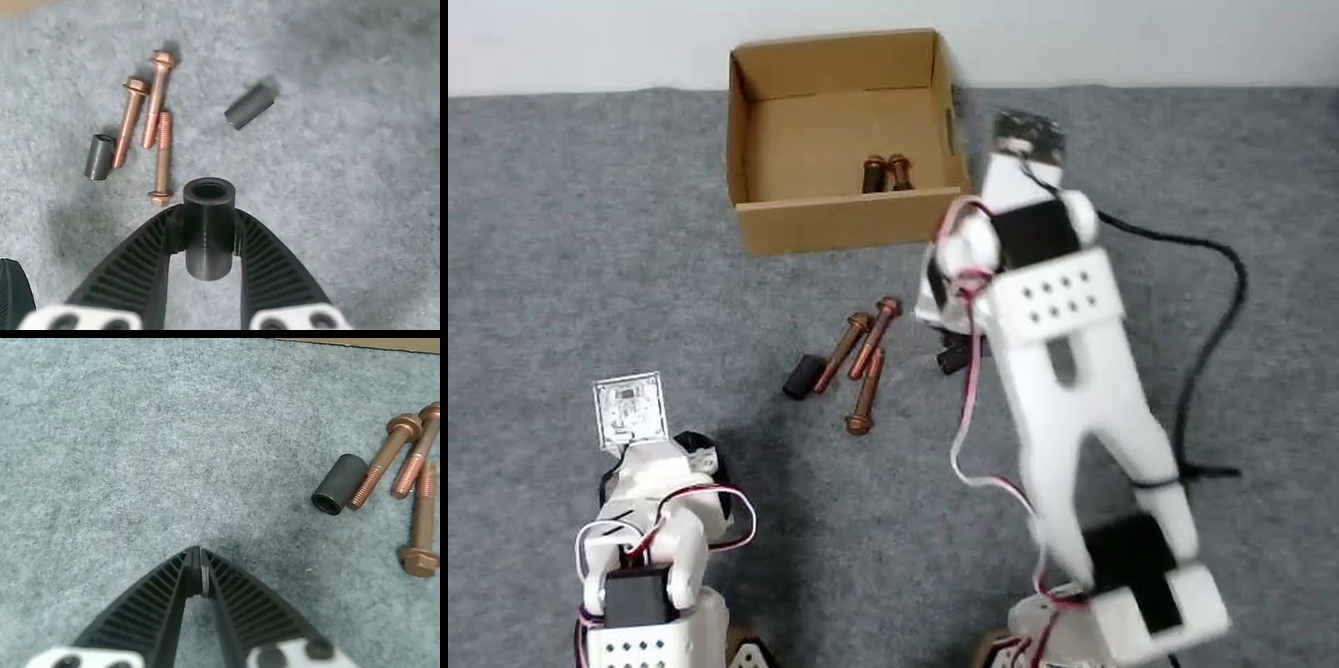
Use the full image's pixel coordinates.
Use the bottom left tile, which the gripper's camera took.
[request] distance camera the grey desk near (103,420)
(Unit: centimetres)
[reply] It's 19.6 cm away.
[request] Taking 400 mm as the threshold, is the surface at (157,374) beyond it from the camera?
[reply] no
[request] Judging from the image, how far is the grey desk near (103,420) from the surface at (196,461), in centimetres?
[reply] Somewhere around 6.5 cm.
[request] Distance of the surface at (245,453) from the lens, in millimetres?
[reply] Estimated at 195 mm.
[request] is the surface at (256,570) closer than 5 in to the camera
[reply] no
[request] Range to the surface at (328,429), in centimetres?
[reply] I'd say 20.6 cm.
